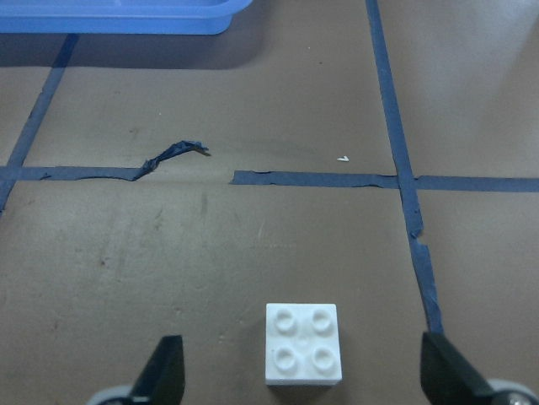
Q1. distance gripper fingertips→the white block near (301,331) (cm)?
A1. About 1.0 cm

